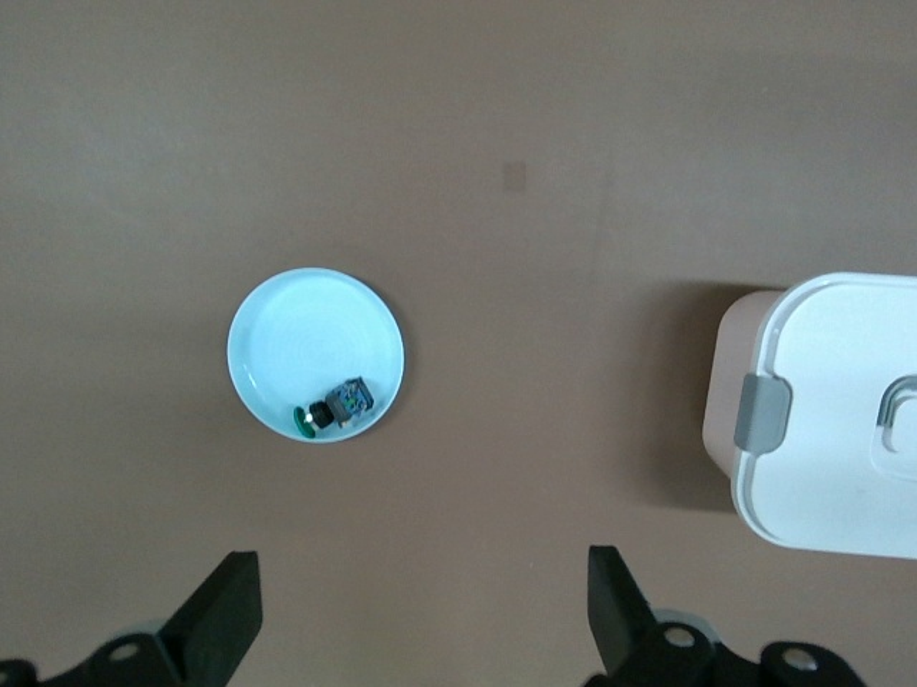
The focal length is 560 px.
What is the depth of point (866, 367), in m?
0.450
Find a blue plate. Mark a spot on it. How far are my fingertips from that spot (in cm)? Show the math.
Where the fingertips would meet: at (428, 559), depth ~ 16.4 cm
Blue plate: at (313, 328), depth ~ 58.9 cm
Ahead = object depth - fingertip depth = 58.9 - 16.4 = 42.5 cm
Right of the fingertips ~ -14.9 cm
Down from the fingertips ~ -8.5 cm
Distance = sqrt(ahead**2 + right**2 + down**2) = sqrt(42.5**2 + (-14.9)**2 + (-8.5)**2) = 45.8 cm
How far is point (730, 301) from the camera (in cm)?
58.7
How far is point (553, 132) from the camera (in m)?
0.558
